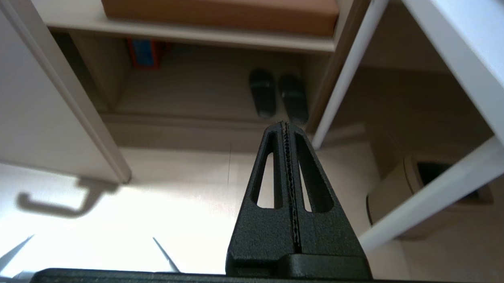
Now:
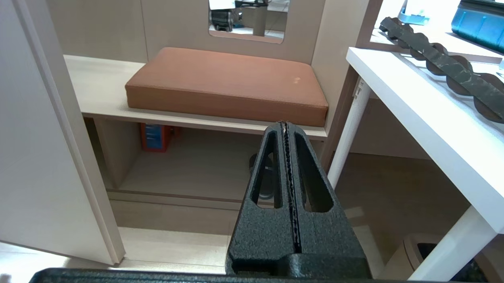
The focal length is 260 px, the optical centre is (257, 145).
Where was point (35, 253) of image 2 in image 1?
[46, 173]
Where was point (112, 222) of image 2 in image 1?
[113, 145]
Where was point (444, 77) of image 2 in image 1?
out of view
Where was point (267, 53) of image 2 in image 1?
out of view
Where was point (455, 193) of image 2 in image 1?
[462, 109]
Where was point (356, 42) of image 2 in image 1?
out of view
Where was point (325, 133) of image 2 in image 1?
[333, 46]
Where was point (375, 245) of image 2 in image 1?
[373, 161]
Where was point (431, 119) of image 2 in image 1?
[469, 30]
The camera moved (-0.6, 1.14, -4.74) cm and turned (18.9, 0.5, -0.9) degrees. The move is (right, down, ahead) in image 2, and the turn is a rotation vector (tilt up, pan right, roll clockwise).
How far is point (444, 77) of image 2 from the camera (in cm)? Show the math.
Match in image 1: out of view, so can't triangulate
Depth ≈ 54.9 cm
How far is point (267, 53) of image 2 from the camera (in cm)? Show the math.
Match in image 1: out of view, so can't triangulate
Depth ≈ 120.0 cm
